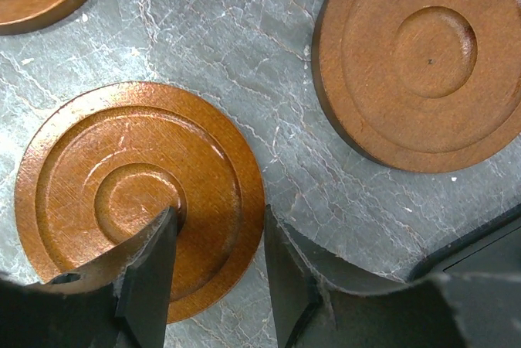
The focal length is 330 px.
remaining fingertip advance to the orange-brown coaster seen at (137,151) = 0.02 m
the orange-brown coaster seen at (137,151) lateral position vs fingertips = left by 0.04 m
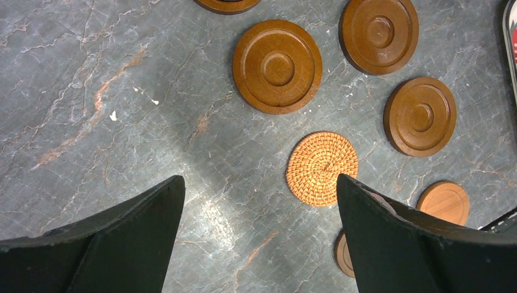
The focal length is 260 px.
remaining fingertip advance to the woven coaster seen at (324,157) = 0.13 m
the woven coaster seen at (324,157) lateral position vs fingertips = right by 0.08 m
